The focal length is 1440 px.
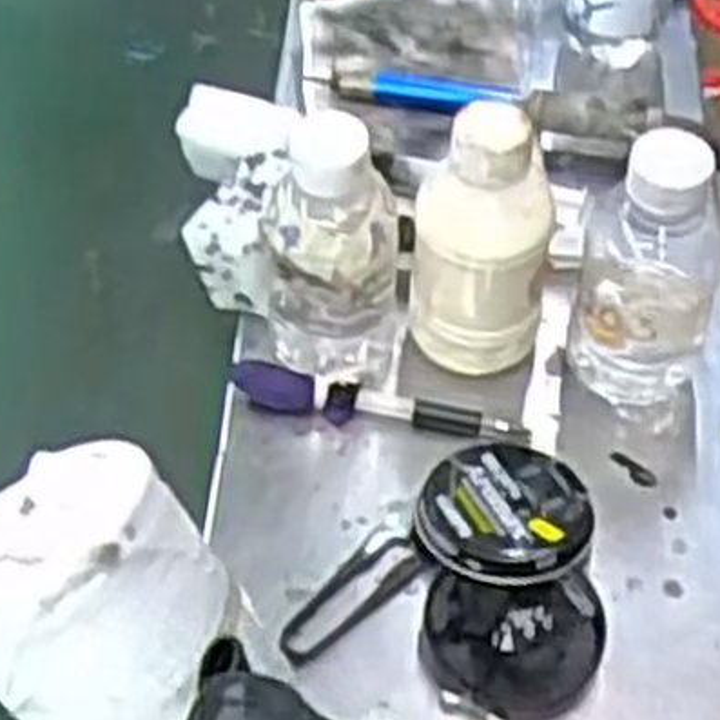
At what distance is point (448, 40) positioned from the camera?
764 mm

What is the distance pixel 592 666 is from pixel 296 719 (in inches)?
10.52

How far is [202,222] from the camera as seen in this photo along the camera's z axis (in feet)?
2.113

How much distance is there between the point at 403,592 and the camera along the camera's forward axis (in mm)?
591

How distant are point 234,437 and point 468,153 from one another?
167 millimetres

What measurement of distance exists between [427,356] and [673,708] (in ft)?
0.616

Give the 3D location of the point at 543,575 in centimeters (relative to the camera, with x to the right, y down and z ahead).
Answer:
(7.2, 8.4, 57.3)

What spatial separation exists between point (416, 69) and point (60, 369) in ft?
0.795

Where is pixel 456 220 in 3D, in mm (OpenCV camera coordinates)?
(39, -57, 583)

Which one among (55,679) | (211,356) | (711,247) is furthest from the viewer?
(211,356)

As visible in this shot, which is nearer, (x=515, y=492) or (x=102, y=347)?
(x=515, y=492)

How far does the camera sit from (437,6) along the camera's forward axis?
0.785 m

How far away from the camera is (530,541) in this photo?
578mm

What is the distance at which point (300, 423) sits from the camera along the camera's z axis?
64.0 cm

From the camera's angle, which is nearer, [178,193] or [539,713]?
[539,713]

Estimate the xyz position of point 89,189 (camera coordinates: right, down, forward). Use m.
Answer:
(-0.146, -0.092, 0.767)

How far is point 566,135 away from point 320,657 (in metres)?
0.319

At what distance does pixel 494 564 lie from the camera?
574 mm

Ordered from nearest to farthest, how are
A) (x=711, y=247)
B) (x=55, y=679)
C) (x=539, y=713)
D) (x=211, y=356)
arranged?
1. (x=55, y=679)
2. (x=539, y=713)
3. (x=711, y=247)
4. (x=211, y=356)

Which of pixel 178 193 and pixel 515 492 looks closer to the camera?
pixel 515 492

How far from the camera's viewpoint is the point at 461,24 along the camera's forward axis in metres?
0.772

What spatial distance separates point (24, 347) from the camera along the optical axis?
720 mm

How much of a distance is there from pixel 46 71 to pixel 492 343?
357 millimetres
